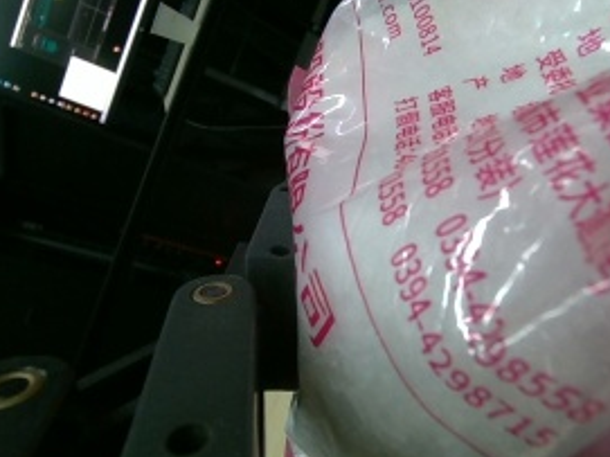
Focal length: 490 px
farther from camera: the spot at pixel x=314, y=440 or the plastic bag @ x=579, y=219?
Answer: spot at pixel x=314, y=440
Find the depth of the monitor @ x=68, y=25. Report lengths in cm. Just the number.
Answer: 153.6
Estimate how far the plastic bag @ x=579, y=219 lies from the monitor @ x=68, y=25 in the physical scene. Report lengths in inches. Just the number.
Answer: 69.4
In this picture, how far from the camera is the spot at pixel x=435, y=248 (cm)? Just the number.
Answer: 6.4
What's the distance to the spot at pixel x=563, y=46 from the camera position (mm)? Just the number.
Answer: 74
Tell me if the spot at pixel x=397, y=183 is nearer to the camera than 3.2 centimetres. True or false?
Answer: false
